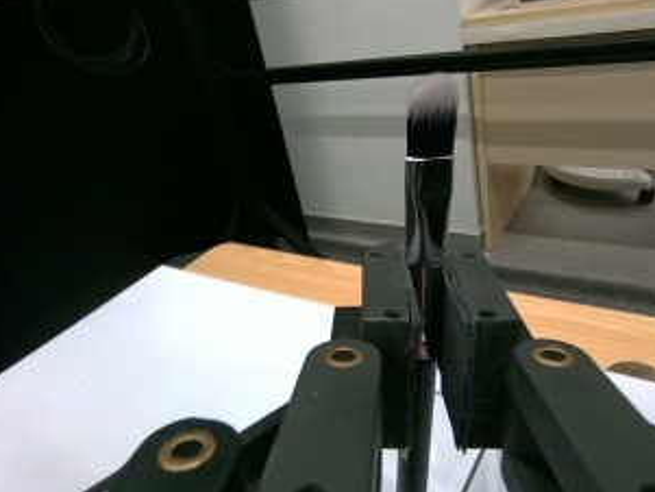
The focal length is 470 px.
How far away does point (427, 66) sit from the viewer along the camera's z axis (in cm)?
104.2

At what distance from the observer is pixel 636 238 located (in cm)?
140.6

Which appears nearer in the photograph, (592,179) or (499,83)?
(499,83)

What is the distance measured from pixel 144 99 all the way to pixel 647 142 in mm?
1397

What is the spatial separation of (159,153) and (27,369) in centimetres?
110.3

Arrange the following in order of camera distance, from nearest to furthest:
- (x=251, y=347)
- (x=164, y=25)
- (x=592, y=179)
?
(x=251, y=347) → (x=164, y=25) → (x=592, y=179)

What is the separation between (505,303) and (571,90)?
131.8 cm

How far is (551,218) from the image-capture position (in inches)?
63.87

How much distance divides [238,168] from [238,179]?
0.122 feet

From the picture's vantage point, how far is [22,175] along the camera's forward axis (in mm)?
1237

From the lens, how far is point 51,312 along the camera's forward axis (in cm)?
132.3

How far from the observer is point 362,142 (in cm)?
159.9

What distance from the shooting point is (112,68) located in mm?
1378

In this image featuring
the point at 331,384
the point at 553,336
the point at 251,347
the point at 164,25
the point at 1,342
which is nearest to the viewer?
the point at 331,384

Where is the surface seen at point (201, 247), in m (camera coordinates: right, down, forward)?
(-0.431, 0.005, 1.691)

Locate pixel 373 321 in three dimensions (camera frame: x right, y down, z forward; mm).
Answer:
(8, 13, 78)

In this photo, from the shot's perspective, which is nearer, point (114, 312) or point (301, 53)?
point (114, 312)

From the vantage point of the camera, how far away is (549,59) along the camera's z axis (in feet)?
2.859

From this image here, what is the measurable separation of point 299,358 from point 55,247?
1128 mm

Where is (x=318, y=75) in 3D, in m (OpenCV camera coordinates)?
(-0.019, -0.437, 1.224)

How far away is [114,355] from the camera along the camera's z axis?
0.491 metres

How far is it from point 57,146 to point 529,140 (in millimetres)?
1273
